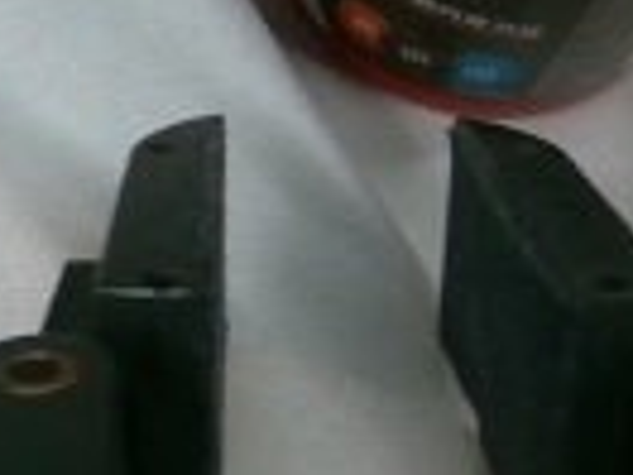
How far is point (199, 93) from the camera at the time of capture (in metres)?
0.106

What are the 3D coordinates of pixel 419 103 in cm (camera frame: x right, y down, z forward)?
(1.5, -1.9, 15.0)

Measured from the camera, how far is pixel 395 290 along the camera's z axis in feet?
0.340

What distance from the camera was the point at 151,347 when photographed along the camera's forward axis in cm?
7.3

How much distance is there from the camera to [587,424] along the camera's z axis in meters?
0.075

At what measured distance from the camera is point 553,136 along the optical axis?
0.501 ft

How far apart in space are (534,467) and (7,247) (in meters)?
0.052

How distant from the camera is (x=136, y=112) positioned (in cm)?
10.9

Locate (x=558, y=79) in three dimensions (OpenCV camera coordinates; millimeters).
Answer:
(32, -21, 139)

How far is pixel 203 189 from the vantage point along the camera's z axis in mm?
85

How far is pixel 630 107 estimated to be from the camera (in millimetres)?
154

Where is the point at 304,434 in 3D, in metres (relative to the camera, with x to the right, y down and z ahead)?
(-0.001, 0.018, 0.097)

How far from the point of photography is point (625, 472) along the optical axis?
0.077 metres

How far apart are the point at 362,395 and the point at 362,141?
0.189 ft
